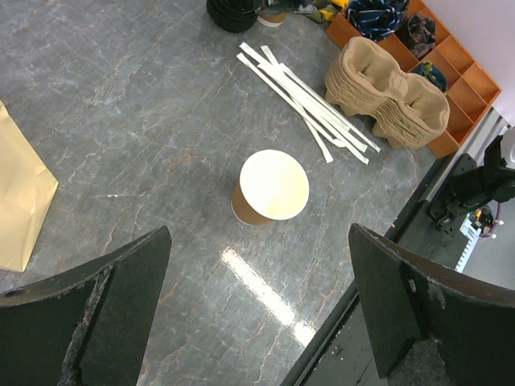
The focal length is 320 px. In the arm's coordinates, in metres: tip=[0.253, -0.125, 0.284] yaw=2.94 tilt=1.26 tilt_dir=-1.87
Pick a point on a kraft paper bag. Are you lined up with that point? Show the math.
Kraft paper bag: at (27, 184)
Where the gripper would land, going straight down: (193, 284)
Error right in the picture ≈ -0.175 m
Error up in the picture ≈ 0.082 m
Picture right, in the arm's axes = (cos(yaw), sin(yaw)) = (cos(2.94), sin(2.94)) = (-0.980, 0.200)
Picture up, in the arm's axes = (-sin(yaw), cos(yaw)) = (-0.200, -0.980)
Move = error right * picture right + error up * picture up = -0.175 * (-0.980, 0.200) + 0.082 * (-0.200, -0.980) = (0.155, -0.115) m
Target = tip + move = (0.253, -0.125) + (0.155, -0.115) = (0.408, -0.240) m
Length of the move = sqrt(0.155^2 + (-0.115)^2) = 0.193 m
Lined up (within 0.02 m)? 0.193 >= 0.02, so no
